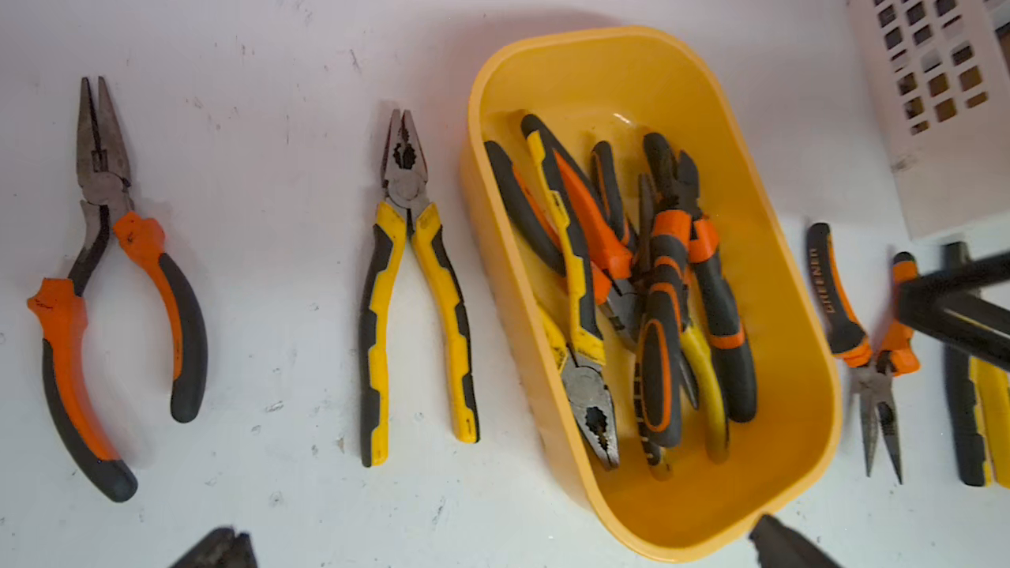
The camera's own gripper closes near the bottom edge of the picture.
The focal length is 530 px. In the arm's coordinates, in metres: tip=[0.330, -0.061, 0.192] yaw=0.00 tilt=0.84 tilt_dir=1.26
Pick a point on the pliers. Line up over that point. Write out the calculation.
Pliers: pixel (103, 170)
Spot straight below the gripper: (375, 487)
Offset right in the picture ≈ -0.135 m
Offset up in the picture ≈ 0.131 m
Picture right, in the arm's axes = (cos(yaw), sin(yaw)) = (cos(0.00), sin(0.00)) = (1.000, 0.000)
Picture up, in the arm's axes = (-sin(yaw), cos(yaw)) = (0.000, 1.000)
Move = offset right * picture right + offset up * picture up = -0.135 * (1.000, 0.000) + 0.131 * (0.000, 1.000) = (-0.135, 0.131) m
Target = tip + move = (0.330, -0.061) + (-0.135, 0.131) = (0.195, 0.070) m
Length of the move = sqrt((-0.135)^2 + 0.131^2) = 0.188 m
Lined up before moving (within 0.02 m)? 0.188 >= 0.02, so no
